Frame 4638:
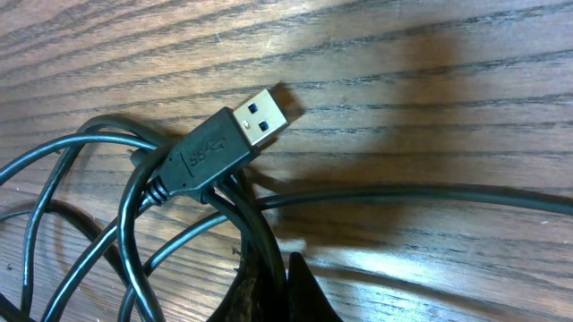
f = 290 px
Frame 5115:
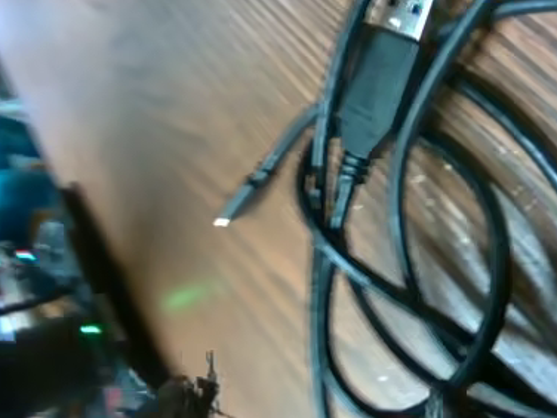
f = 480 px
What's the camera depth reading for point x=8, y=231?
Estimated at 1.463 m.
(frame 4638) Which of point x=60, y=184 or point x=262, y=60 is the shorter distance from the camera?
Pretty sure it's point x=262, y=60.
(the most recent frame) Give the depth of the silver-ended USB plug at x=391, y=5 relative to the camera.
I'd estimate 0.115 m.
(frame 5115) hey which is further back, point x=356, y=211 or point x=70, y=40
Probably point x=70, y=40.
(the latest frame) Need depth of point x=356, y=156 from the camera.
Around 0.127 m.
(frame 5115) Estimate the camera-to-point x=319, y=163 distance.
0.133 m, roughly.
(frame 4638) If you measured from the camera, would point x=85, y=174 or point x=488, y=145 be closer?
Point x=488, y=145 sits closer.
